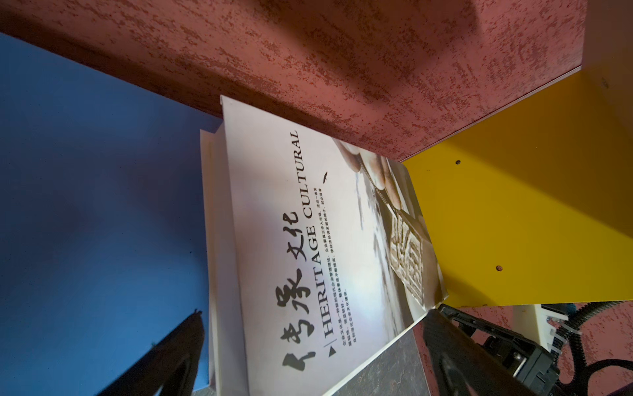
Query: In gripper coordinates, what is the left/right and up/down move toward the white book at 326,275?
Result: right by 0.008 metres / down by 0.023 metres
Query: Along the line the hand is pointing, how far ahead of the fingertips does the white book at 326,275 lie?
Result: approx. 0.048 metres
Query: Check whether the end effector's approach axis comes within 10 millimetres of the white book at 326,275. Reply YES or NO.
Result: NO
